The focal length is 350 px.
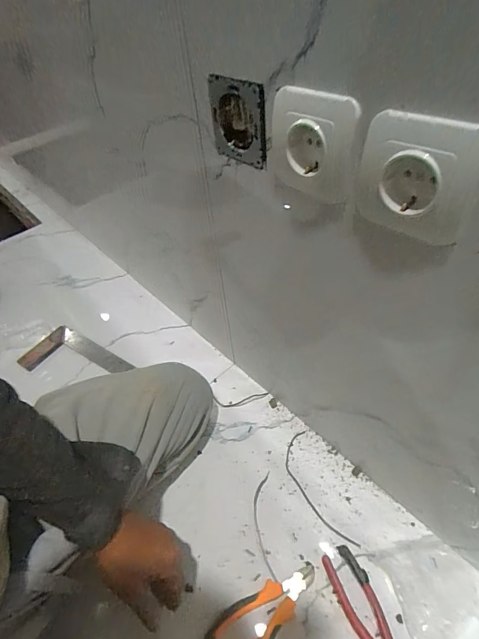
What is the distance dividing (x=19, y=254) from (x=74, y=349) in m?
0.477

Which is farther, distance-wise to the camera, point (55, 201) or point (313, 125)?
point (55, 201)

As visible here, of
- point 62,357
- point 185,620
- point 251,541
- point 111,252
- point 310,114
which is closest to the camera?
point 310,114

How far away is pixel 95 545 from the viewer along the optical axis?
0.360 meters

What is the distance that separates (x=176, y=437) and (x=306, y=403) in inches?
9.18

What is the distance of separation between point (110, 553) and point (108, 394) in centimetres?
20.5

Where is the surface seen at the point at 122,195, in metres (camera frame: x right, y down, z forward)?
(-0.381, -0.403, 1.133)

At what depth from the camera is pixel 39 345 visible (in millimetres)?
793

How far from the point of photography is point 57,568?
1.148ft

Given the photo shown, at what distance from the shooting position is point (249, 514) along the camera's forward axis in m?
0.540

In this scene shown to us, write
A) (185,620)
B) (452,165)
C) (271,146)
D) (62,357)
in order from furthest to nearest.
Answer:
(62,357) → (185,620) → (271,146) → (452,165)

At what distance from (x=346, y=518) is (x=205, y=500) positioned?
220 millimetres

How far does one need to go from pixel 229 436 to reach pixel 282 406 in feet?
0.369

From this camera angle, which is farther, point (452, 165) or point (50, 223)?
point (50, 223)

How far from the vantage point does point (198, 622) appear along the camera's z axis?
45.2 cm

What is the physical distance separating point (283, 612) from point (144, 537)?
21.1 centimetres

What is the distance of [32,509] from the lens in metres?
0.349

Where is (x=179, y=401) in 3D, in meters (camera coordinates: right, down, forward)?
(-0.091, 0.124, 0.525)

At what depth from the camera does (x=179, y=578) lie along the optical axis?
1.326ft

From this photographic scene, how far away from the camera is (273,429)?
630 mm

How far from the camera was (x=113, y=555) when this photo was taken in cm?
35.9

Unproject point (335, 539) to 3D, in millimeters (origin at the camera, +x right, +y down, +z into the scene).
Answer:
(141, 322, 508)

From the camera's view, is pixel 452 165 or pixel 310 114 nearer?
pixel 452 165
